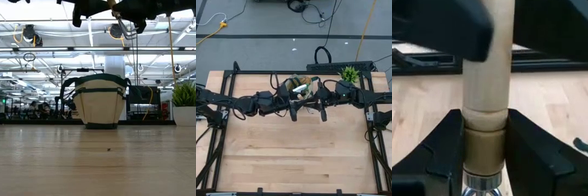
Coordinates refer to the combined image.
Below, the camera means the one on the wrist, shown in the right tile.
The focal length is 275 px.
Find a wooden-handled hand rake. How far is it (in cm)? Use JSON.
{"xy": [494, 85], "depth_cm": 9.3}
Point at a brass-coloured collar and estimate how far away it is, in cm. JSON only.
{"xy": [484, 148], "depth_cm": 9.6}
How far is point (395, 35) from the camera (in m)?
0.114
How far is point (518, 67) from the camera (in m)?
0.624
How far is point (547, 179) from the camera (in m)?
0.060
